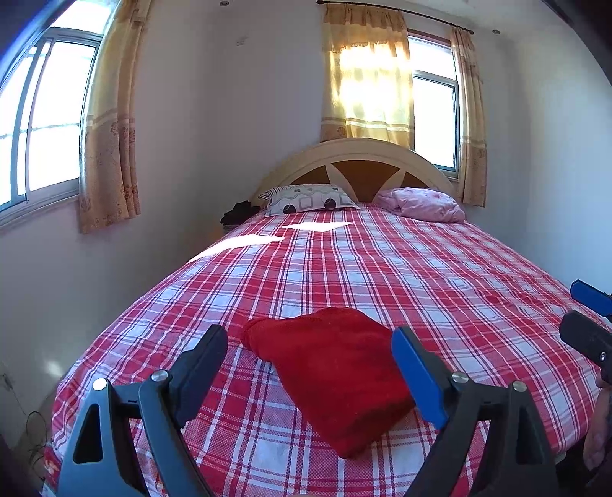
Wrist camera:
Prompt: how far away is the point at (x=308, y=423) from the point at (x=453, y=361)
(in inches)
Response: approx. 10.2 inches

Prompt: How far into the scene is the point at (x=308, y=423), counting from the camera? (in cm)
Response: approx. 24.6 centimetres

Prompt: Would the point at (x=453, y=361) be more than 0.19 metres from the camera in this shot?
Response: yes

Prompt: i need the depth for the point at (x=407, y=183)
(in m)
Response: approx. 1.781 metres

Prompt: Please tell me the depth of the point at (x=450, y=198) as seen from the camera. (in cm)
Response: approx. 150.7 centimetres

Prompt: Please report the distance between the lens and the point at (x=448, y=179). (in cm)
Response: approx. 173.5 centimetres

